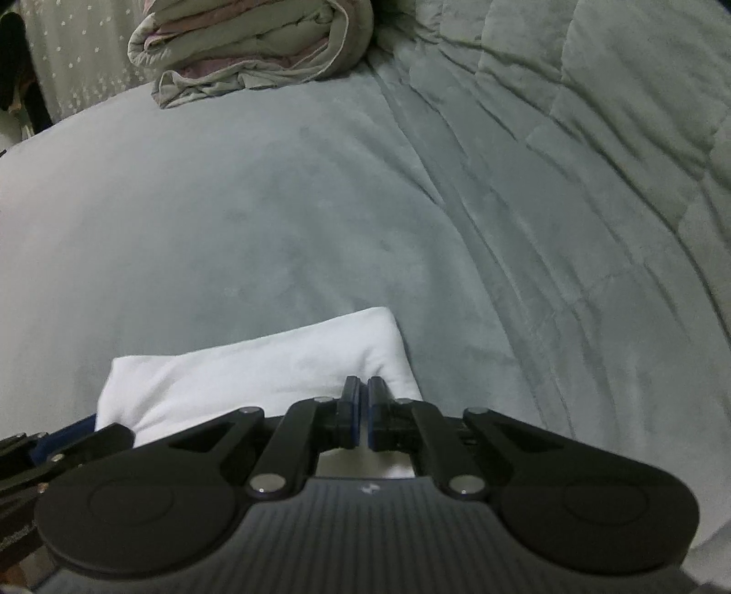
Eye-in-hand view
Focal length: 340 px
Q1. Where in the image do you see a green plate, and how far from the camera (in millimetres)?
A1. not in frame

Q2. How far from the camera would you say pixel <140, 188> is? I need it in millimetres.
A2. 296

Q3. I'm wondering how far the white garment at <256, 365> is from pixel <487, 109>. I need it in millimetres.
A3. 264

